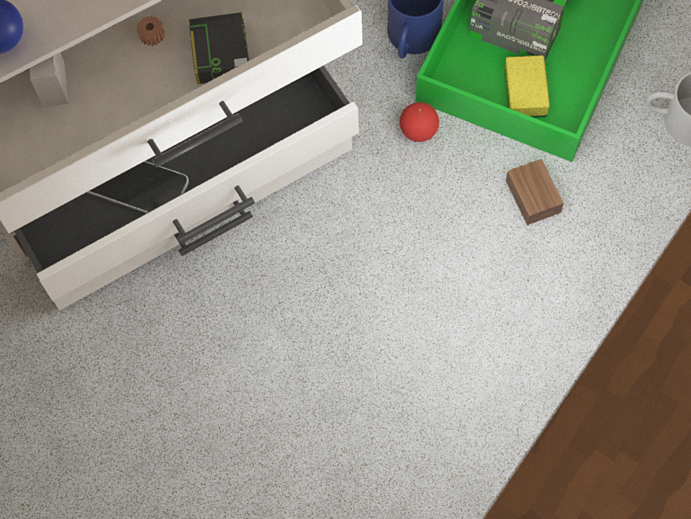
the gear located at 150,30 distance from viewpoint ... 1.7 meters
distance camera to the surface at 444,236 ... 2.0 meters
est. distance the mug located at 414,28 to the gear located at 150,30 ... 0.5 meters
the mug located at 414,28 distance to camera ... 2.1 meters
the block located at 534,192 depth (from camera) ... 2.0 meters
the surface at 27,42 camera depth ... 1.6 meters
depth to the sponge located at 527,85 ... 2.1 meters
